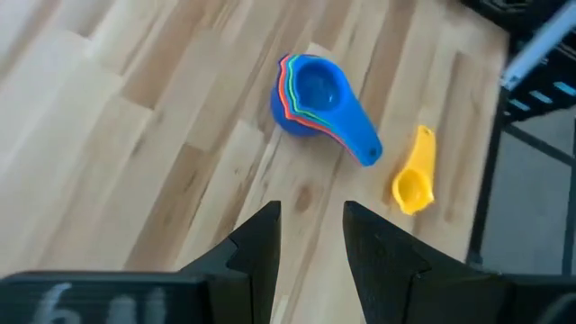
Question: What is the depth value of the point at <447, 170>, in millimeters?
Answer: ~426 mm.

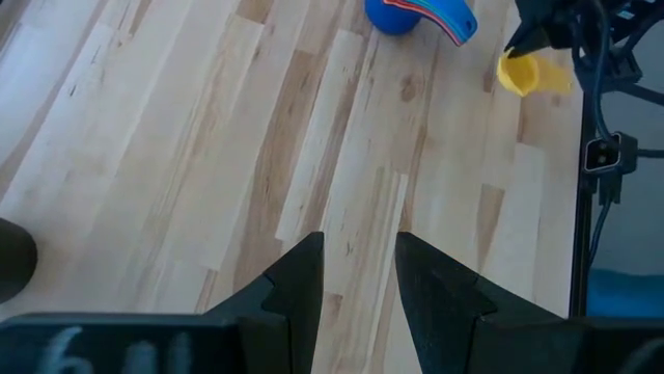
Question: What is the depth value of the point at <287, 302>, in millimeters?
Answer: ~62 mm.

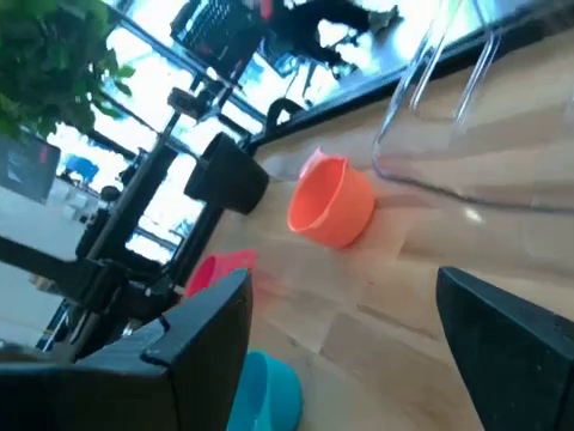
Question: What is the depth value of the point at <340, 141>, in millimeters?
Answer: ~484 mm.

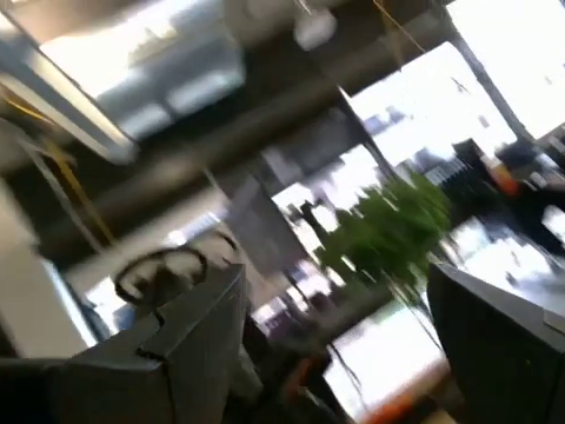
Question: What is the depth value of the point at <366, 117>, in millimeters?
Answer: ~3583 mm.

